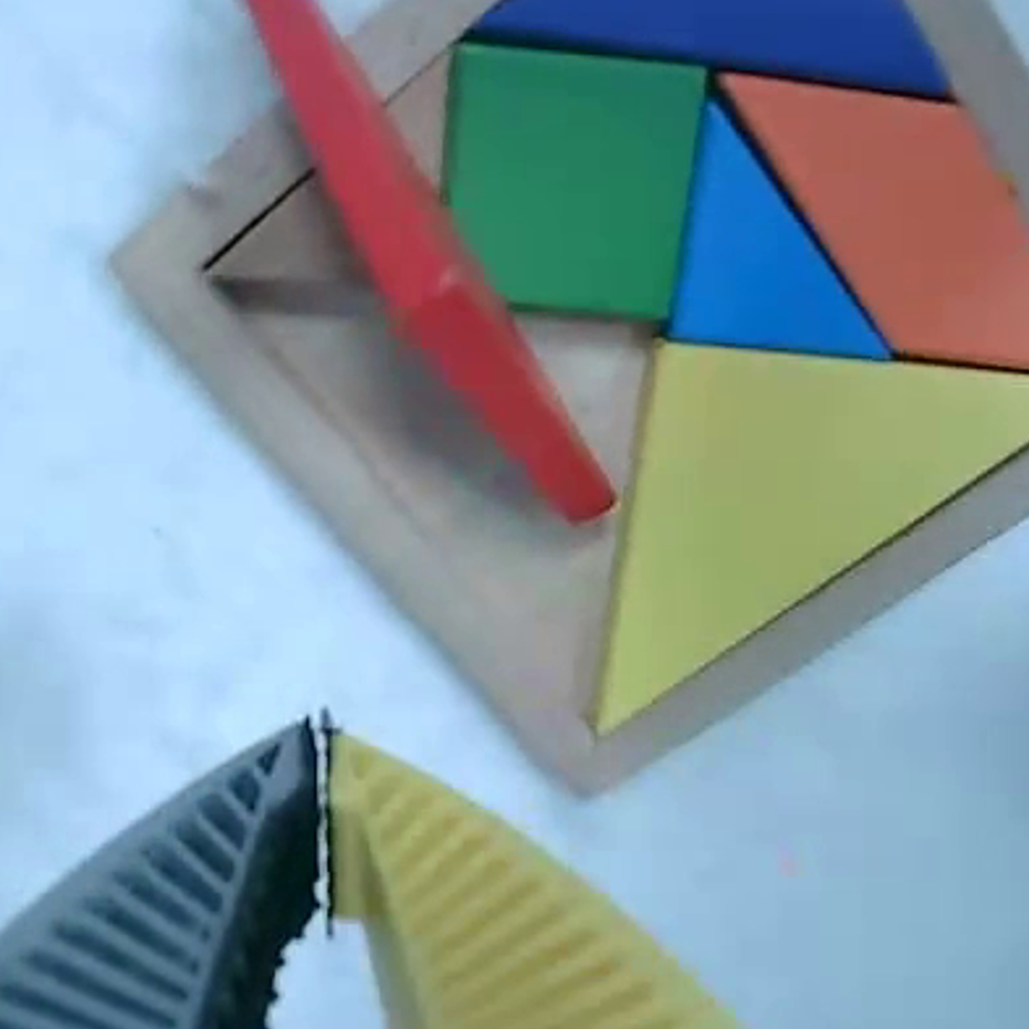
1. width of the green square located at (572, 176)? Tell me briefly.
Looks like 36 millimetres.
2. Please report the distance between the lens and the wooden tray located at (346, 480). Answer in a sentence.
It's roughly 198 millimetres from the lens.
